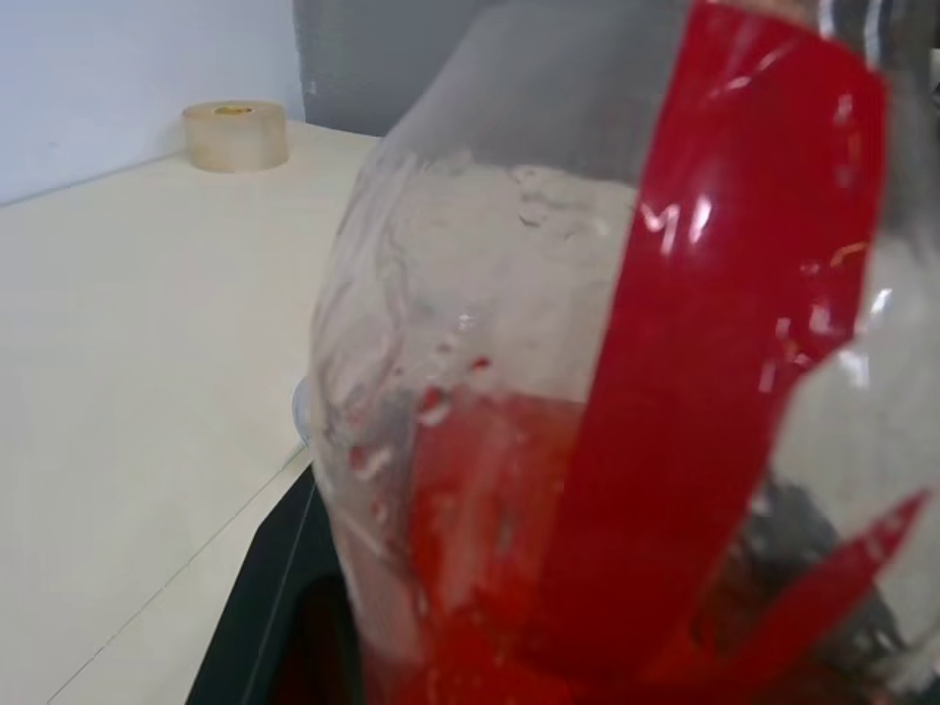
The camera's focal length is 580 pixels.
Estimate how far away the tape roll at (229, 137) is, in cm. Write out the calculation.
True span ≈ 10.5 cm
Opposite edges: (182, 139), (286, 135)
Span in pixels = √((286 − 182)² + (139 − 135)²) = 104 px
Distance from the camera = focal length × true span / span in pixels = 580 × 10.5 / 104 = 58.6 cm
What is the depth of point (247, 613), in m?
0.06
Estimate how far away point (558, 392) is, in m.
0.07
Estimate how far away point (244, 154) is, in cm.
59.7
